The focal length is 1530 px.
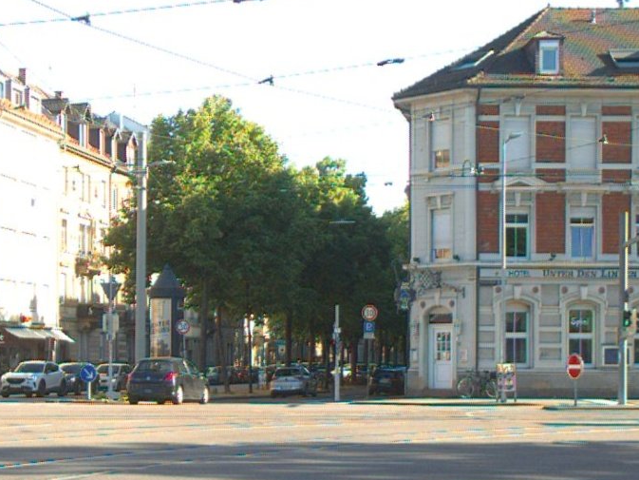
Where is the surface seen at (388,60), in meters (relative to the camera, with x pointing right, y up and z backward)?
(1.01, 2.53, -23.28)

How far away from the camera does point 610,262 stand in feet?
195

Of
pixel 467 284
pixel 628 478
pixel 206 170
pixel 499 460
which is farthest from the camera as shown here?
pixel 206 170

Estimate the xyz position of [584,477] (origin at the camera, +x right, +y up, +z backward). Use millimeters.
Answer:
(3131, -2690, -18493)

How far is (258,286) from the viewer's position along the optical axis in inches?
3155

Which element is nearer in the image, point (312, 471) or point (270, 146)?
point (312, 471)

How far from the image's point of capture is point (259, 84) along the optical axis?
24097 millimetres

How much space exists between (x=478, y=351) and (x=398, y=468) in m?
39.8

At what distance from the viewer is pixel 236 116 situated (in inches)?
2801

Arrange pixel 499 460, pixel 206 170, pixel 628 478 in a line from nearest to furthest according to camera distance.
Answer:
1. pixel 628 478
2. pixel 499 460
3. pixel 206 170

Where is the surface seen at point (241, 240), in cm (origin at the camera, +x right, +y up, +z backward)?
(-350, -4, -6863)

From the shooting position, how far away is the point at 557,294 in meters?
59.2

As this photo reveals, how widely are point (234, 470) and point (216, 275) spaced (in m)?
53.0

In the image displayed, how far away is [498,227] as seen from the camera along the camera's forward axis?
59079 millimetres

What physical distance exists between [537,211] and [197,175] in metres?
17.7

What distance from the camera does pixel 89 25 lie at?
19.6m

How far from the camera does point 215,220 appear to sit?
2626 inches

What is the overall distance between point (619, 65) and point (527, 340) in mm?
10717

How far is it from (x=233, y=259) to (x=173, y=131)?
659cm

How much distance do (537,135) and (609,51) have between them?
489cm

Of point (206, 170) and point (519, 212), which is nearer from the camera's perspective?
point (519, 212)

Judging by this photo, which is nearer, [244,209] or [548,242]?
[548,242]

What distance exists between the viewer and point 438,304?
60.0m
